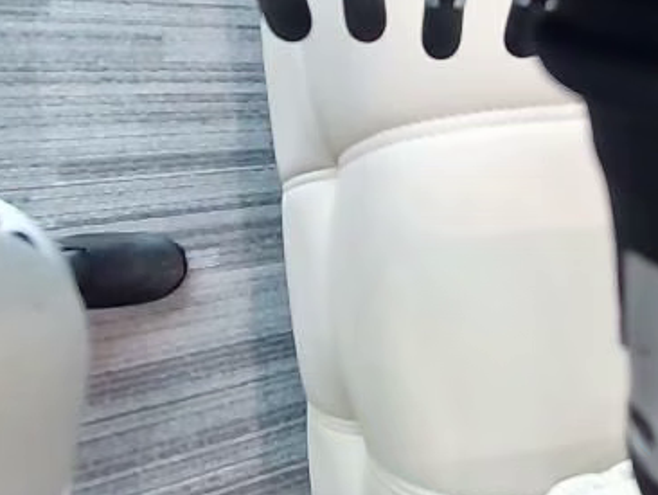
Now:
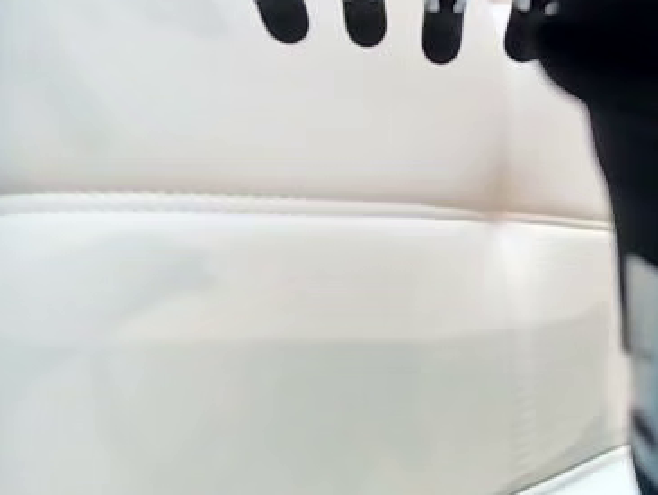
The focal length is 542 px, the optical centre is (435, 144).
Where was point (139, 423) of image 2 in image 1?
[554, 284]
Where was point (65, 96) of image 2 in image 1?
hidden
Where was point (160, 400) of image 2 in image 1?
[564, 265]
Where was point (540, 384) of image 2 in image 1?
out of view
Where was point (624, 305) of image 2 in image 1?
on the gripper
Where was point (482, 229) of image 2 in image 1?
out of view
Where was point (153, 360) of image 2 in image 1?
[551, 234]
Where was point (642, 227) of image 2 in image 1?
on the gripper
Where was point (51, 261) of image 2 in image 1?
[456, 164]
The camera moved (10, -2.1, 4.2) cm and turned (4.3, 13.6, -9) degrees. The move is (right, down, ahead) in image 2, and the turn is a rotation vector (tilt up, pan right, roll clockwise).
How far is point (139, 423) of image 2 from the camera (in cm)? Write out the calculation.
In image 1: (554, 284)
Lens distortion: small
Corrected for the turn = (554, 284) rotated by (-4.3, -13.6, 9) degrees = (399, 332)
Disparity in x = 399 - 139 = 260 px
Pixels from centre = 399 - 435 = -36 px
Depth = (focal length * move right - pixels from centre * move ahead) / disparity = (542 * 10 - (-36) * 4.2) / 260 = (5420 - (-151.2)) / 260 = 5571.2 / 260 = 21.4 cm
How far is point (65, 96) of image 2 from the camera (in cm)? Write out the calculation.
In image 1: hidden, so can't triangulate
Depth by eye ≈ 23.9 cm
